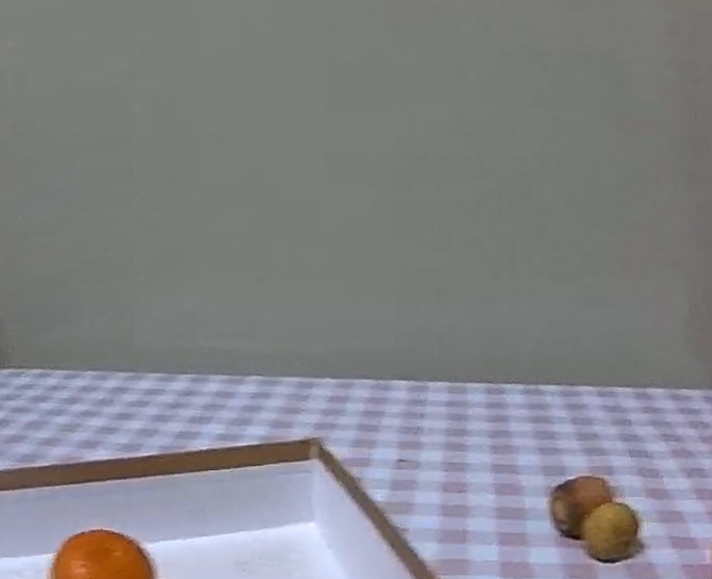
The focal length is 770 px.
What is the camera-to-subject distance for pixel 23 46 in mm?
658

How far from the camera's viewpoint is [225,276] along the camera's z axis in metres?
0.66

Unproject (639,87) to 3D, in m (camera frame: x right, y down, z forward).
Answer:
(0.231, -0.170, 0.591)

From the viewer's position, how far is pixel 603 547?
1.066 ft

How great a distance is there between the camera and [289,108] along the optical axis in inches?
25.00

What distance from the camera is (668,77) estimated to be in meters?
0.59

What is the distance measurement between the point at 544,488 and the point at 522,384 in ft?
0.63

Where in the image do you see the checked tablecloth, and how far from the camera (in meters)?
[509, 436], 0.490 meters

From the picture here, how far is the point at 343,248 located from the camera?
2.118 ft

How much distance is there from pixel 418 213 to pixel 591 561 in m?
0.36

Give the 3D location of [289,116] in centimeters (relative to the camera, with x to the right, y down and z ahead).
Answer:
(-5.3, -14.5, 63.6)

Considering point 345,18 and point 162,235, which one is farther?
point 162,235

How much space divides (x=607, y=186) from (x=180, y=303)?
0.38 metres

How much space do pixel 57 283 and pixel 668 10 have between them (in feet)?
1.94

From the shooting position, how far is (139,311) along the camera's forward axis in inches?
26.73

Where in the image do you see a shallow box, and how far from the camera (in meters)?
(385, 529), 0.282 meters

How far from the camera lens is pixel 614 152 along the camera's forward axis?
1.977 ft

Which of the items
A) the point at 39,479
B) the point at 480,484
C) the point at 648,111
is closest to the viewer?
the point at 39,479

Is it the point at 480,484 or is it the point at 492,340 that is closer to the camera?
the point at 480,484
